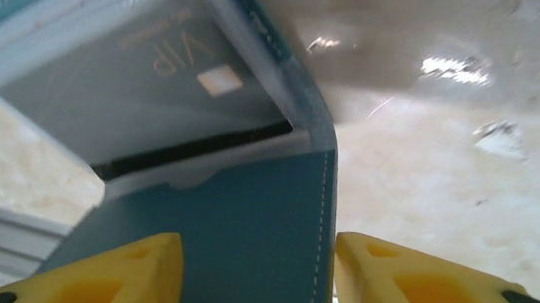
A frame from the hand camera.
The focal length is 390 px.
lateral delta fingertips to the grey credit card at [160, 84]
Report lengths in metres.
Something like 0.030 m to the left.
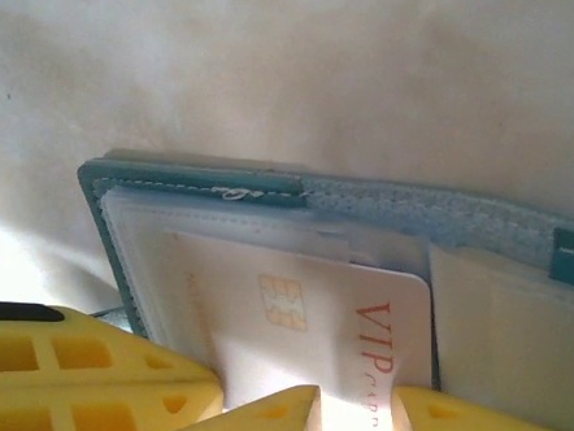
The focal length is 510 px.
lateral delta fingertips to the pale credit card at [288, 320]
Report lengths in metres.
Something like 0.013 m to the left.
